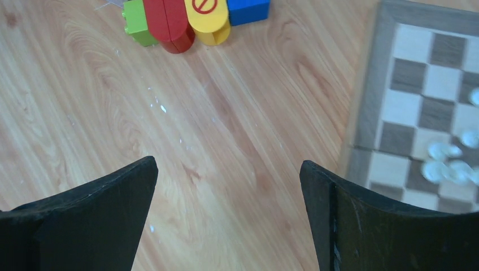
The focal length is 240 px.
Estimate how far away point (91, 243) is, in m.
0.081
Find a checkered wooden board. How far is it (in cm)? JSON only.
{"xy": [428, 111], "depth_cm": 21.9}
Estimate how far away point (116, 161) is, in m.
0.256
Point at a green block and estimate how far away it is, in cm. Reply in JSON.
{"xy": [136, 25], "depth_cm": 22.7}
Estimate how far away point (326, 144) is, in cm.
24.7
